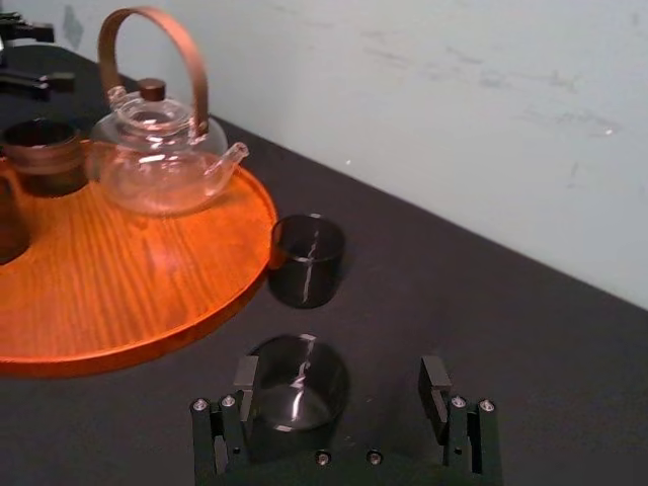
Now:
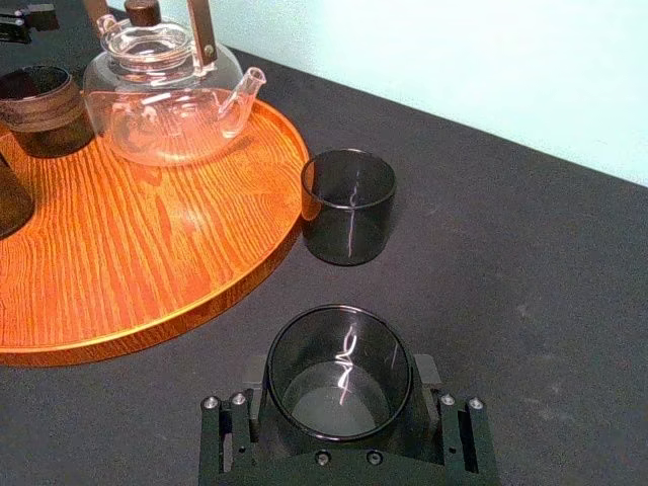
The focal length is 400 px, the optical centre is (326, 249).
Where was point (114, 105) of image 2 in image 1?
[115, 160]
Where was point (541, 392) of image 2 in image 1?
hidden
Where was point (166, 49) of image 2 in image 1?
[166, 119]
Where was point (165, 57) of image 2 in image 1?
[165, 126]
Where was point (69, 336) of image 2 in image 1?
[62, 351]
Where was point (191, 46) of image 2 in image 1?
[189, 120]
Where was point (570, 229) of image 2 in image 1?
[480, 290]
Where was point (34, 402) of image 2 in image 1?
[28, 407]
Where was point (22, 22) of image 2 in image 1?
[47, 86]
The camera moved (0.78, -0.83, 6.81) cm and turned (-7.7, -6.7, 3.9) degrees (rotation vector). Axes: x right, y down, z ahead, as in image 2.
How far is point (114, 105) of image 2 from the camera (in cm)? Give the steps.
Same point in image 1: (115, 160)
Lens distortion: small
With the camera's turn undone = (115, 160) rotated by (7.7, 6.7, -3.9) degrees = (158, 121)
Shift in x = 158 − 114 = 44 px
Pixels from centre = 158 − 326 = -168 px
Depth = (focal length × move right − pixels from centre × move ahead) ÷ shift = (400 × 0.78 − (-168) × 6.81) ÷ 44 = (312 − (-1144.08)) ÷ 44 = 1456.08 ÷ 44 = 33.1 cm
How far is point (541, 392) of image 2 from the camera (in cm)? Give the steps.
Same point in image 1: hidden, so can't triangulate
Estimated depth ≈ 22.9 cm
